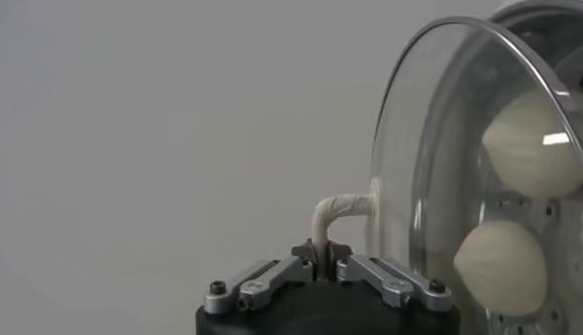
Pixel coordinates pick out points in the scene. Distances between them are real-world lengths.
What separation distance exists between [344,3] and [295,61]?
11.9 centimetres

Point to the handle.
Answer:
(334,216)

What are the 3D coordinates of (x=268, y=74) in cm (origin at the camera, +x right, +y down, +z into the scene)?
(-3.4, -14.1, 50.5)

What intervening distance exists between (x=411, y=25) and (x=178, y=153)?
1.342 ft

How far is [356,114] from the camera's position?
19.66 inches

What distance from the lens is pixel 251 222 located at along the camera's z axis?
509mm

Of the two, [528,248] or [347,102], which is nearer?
[528,248]

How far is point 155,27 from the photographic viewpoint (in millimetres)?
512

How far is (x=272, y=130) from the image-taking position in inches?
19.84

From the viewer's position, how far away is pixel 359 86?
49.9cm

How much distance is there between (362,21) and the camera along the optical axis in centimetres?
50.7

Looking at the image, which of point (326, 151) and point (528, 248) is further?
point (326, 151)

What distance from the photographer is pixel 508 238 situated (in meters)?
0.249

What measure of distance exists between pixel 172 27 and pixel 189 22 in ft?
0.085

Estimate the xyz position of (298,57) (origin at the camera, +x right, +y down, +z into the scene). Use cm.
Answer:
(1.0, -16.7, 50.6)

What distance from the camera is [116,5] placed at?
0.516 metres

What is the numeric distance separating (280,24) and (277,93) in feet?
0.352

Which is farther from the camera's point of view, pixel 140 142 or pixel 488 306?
pixel 140 142

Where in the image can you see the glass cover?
[410,176]
